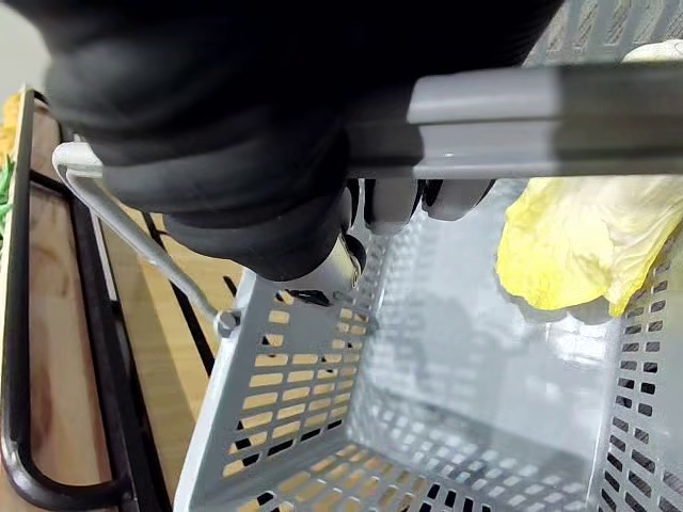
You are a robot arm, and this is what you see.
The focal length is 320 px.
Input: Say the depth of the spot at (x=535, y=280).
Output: 25.7 centimetres
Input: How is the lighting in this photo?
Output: The scene is brightly lit, with glare on the basket's floor and deep shadow on the black gripper.
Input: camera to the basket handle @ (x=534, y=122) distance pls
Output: 5.3 centimetres
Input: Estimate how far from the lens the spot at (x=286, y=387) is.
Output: 24.1 centimetres
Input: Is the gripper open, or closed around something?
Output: Closed around the grey bar
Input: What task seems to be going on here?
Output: Holding or carrying a shopping basket
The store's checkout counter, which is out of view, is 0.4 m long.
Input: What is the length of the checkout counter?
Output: The checkout counter is 0.4 m long.
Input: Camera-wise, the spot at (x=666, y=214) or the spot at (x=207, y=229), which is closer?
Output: The spot at (x=207, y=229)
